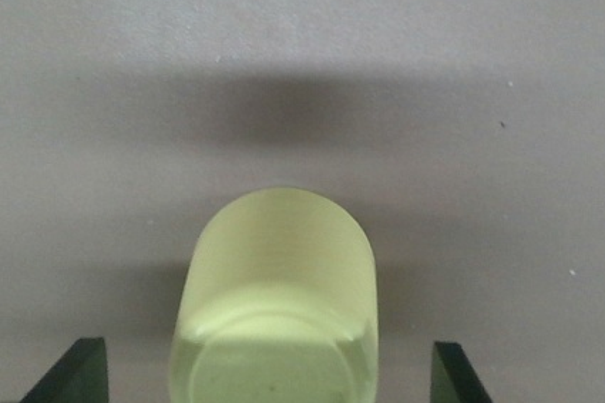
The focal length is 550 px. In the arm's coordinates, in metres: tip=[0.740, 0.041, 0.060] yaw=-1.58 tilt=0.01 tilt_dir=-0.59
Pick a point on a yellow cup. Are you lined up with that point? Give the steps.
Yellow cup: at (275, 345)
Spot straight below the gripper: (274, 355)
Offset right in the picture ≈ 0.001 m
Offset up in the picture ≈ 0.013 m
Picture right, in the arm's axes = (cos(yaw), sin(yaw)) = (cos(-1.58), sin(-1.58)) = (-0.009, -1.000)
Picture up, in the arm's axes = (-sin(yaw), cos(yaw)) = (1.000, -0.009)
Move = offset right × picture right + offset up × picture up = 0.001 × (-0.009, -1.000) + 0.013 × (1.000, -0.009) = (0.013, -0.001) m
New position = tip + move = (0.740, 0.041) + (0.013, -0.001) = (0.753, 0.040) m
Length of the move = √(0.013² + (-0.001)²) = 0.013 m
Lined up (within 0.02 m)? 0.013 < 0.02, so yes
